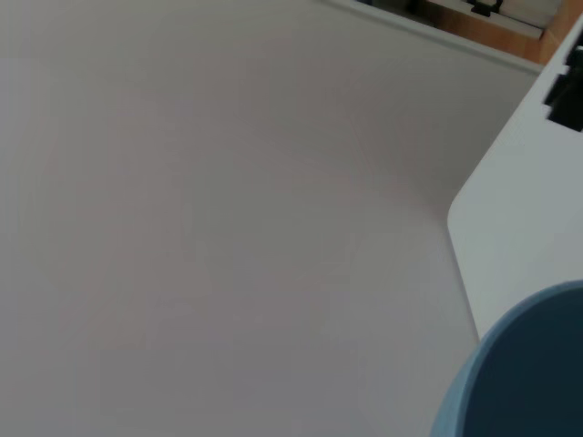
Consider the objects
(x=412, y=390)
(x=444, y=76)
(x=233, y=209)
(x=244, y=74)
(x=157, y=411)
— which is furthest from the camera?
(x=444, y=76)

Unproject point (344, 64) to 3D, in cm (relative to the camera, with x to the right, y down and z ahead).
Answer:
(11.1, -29.3, 104.0)

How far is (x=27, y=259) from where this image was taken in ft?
1.636

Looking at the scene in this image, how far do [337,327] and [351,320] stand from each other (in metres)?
0.020

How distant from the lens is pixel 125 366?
450 mm

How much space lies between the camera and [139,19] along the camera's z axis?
0.914 m

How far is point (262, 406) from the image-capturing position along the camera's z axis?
45.8 centimetres

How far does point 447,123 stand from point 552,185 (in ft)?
1.543

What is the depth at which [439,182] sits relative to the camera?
0.814 metres

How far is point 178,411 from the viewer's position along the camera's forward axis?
0.435 m

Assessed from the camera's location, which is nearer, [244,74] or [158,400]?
[158,400]

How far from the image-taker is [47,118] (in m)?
0.654

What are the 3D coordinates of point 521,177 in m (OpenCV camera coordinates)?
(0.250, -0.047, 0.592)

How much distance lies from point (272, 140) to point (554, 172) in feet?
1.185

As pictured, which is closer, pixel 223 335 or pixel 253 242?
pixel 223 335

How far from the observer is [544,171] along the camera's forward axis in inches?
21.84

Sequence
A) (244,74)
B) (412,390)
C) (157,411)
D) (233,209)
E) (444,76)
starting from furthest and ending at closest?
(444,76) > (244,74) > (233,209) > (412,390) > (157,411)

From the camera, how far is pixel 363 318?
56.6 centimetres

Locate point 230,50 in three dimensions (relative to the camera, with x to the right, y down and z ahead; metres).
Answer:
(-0.091, -0.286, 0.933)

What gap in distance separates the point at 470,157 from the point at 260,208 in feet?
1.439

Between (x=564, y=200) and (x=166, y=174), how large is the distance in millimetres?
415

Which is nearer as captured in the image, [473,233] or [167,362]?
[167,362]
